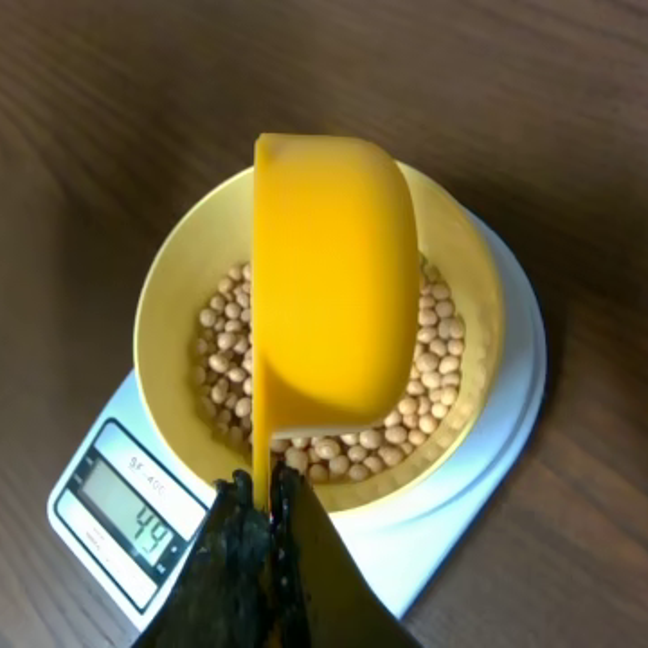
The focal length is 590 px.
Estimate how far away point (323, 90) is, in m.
0.308
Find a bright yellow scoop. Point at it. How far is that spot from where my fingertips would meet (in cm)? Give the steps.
Where the fingertips would meet: pixel (247, 535), depth ≈ 9.5 cm
Bright yellow scoop: pixel (335, 234), depth ≈ 10.0 cm
Ahead = object depth - fingertip depth = 10.0 - 9.5 = 0.5 cm
Right of the fingertips ≈ 1.5 cm
Down from the fingertips ≈ -5.0 cm
Total distance = sqrt(ahead^2 + right^2 + down^2) = sqrt(0.5^2 + 1.5^2 + (-5.0)^2) = 5.2 cm
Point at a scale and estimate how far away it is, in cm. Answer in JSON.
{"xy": [128, 504], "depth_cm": 26.0}
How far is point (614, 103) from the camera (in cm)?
25.2
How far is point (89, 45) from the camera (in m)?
0.385
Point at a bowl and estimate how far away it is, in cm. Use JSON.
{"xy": [207, 242], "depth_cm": 21.9}
